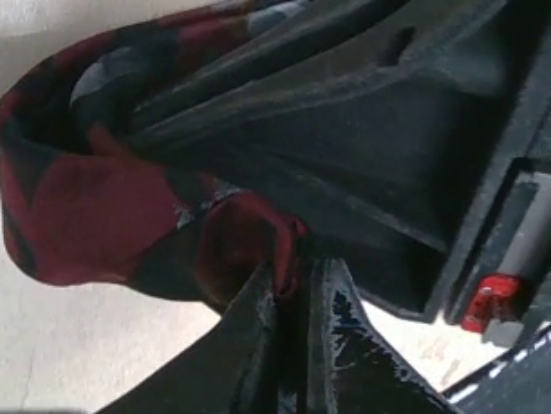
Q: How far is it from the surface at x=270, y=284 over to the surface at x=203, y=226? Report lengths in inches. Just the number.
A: 1.0
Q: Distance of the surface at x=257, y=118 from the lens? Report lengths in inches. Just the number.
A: 6.2
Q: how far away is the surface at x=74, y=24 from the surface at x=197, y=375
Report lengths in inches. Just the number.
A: 4.4
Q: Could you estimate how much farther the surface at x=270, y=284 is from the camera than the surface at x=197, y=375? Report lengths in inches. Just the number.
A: 1.5
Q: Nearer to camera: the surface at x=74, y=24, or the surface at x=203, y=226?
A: surface at x=203, y=226
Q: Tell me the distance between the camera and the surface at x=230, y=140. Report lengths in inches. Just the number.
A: 6.5
